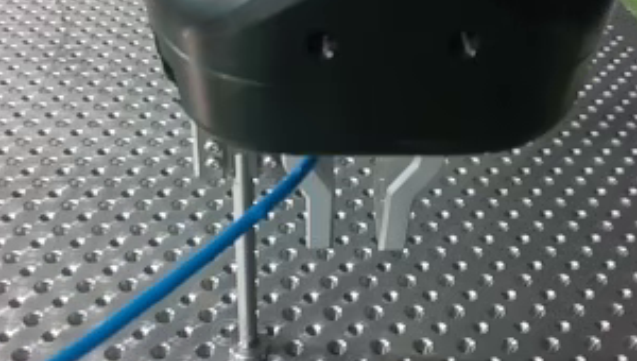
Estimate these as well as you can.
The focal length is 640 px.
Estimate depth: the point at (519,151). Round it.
Its depth is about 42 centimeters.
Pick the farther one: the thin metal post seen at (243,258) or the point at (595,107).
I'd go with the point at (595,107).
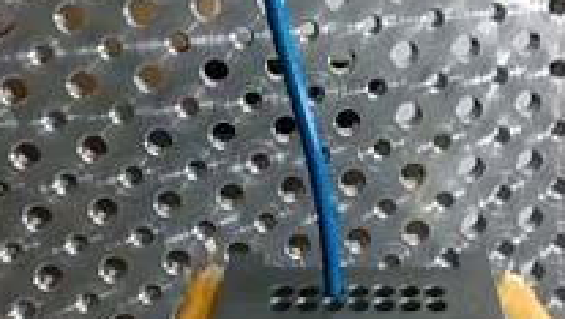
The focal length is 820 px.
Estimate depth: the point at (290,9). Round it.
Its depth is about 25 centimeters.
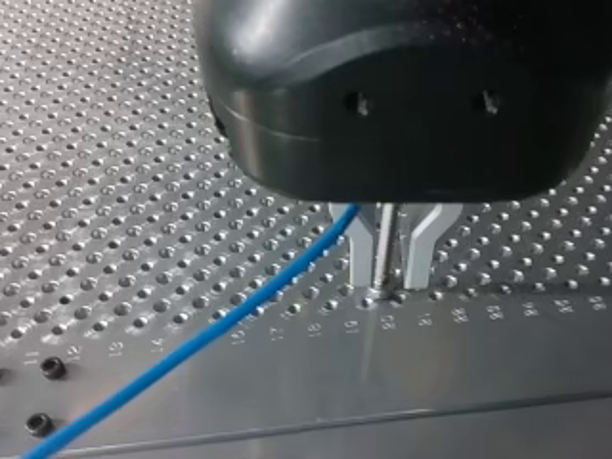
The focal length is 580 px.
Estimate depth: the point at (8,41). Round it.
Its depth is about 53 centimeters.
